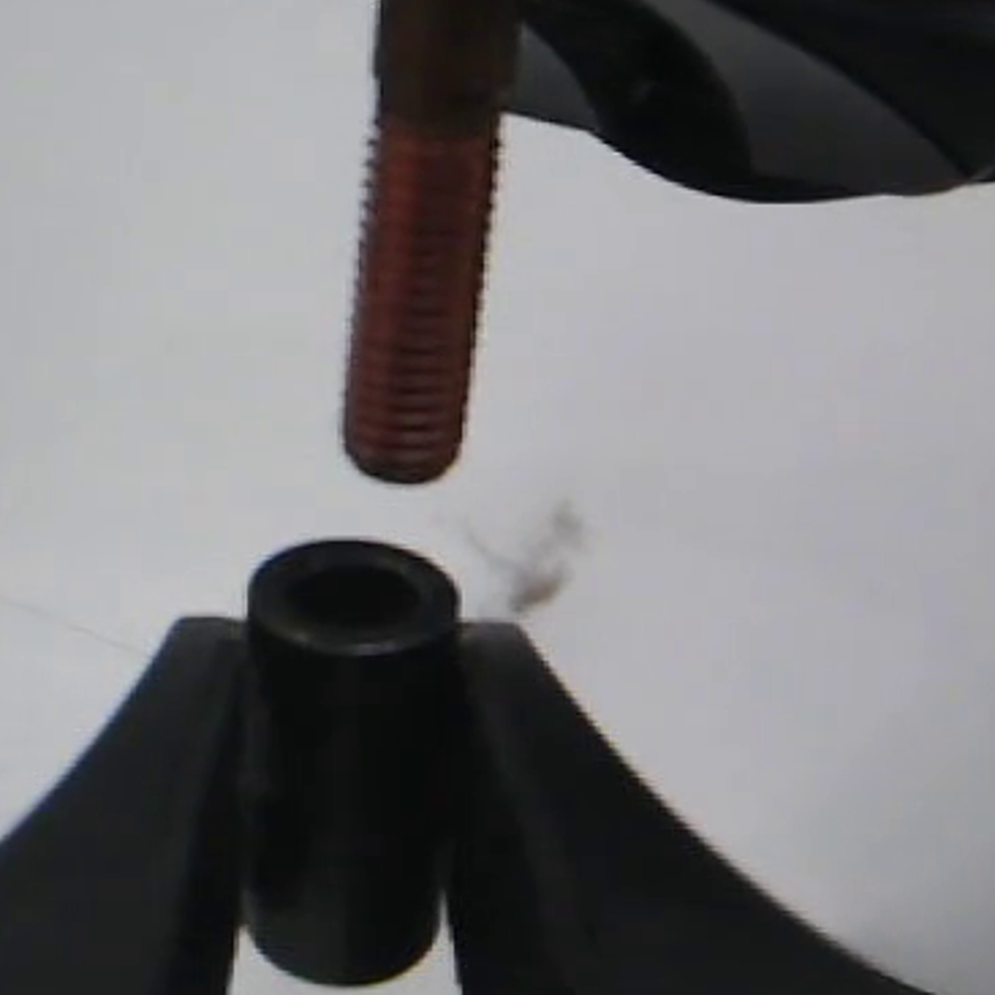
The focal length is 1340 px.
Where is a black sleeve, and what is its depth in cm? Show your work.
Pixel: (349, 792)
Endpoints: (351, 985), (358, 542)
Apparent span = sqrt((358 - 351)^2 + (985 - 542)^2) = 443 px
Real span: about 3.6 cm
Depth = focal length * real span / apparent span = 1340 * 3.6 / 443 = 10.9 cm
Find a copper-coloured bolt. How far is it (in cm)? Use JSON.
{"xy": [422, 210], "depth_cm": 9.2}
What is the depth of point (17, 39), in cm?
76.3
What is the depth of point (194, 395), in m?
0.777
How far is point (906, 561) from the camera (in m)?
0.645
